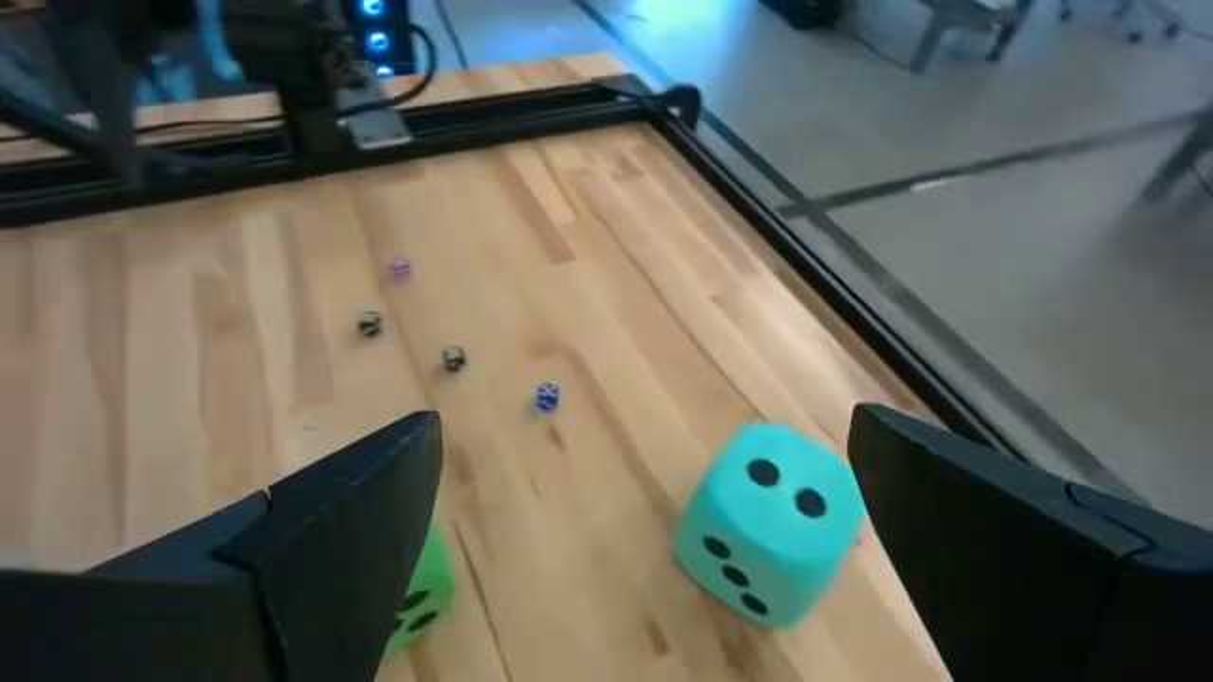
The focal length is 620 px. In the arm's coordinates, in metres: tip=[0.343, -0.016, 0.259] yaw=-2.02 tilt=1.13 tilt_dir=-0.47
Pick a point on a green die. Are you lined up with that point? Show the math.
Green die: pixel (431, 586)
Spot straight below the gripper: below the image
Error right in the image ≈ -0.086 m
Error up in the image ≈ 0.056 m
Image right, in the arm's axes = (cos(yaw), sin(yaw)) = (cos(-2.02), sin(-2.02)) = (-0.434, -0.901)
Image up, in the arm's axes = (-sin(yaw), cos(yaw)) = (0.901, -0.434)
Move = error right * image right + error up * image up = -0.086 * (-0.434, -0.901) + 0.056 * (0.901, -0.434) = (0.088, 0.053) m
Target = tip + move = (0.343, -0.016) + (0.088, 0.053) = (0.431, 0.037) m
Length of the move = sqrt(0.088^2 + 0.053^2) = 0.103 m
Lined up (within 0.02 m)? 0.103 >= 0.02, so no
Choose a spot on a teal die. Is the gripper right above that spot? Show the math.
Teal die: pixel (768, 527)
Spot straight below the gripper: below the image
Error right in the image ≈ 0.080 m
Error up in the image ≈ 0.085 m
Image right, in the arm's axes = (cos(yaw), sin(yaw)) = (cos(-2.02), sin(-2.02)) = (-0.434, -0.901)
Image up, in the arm's axes = (-sin(yaw), cos(yaw)) = (0.901, -0.434)
Move = error right * image right + error up * image up = 0.080 * (-0.434, -0.901) + 0.085 * (0.901, -0.434) = (0.042, -0.109) m
Target = tip + move = (0.343, -0.016) + (0.042, -0.109) = (0.385, -0.125) m
Length of the move = sqrt(0.042^2 + (-0.109)^2) = 0.117 m
Lined up (within 0.02 m)? 0.117 >= 0.02, so no
